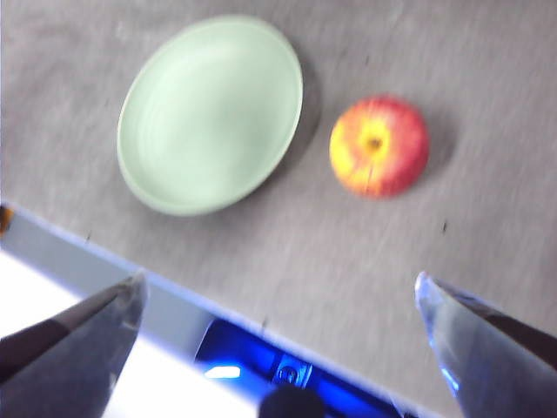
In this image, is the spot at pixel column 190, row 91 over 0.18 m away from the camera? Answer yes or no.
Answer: yes
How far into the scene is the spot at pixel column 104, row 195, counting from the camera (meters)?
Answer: roughly 0.425 m
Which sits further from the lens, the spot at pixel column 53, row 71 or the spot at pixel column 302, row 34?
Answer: the spot at pixel column 53, row 71
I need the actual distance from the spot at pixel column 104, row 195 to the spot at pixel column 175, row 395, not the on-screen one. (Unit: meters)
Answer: roughly 0.220 m
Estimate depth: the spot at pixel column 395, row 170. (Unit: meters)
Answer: roughly 0.265 m
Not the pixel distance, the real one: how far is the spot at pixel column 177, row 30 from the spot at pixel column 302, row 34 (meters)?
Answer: roughly 0.157 m
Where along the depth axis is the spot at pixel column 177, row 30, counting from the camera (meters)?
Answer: roughly 0.456 m
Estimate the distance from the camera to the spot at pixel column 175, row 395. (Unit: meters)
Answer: roughly 0.333 m
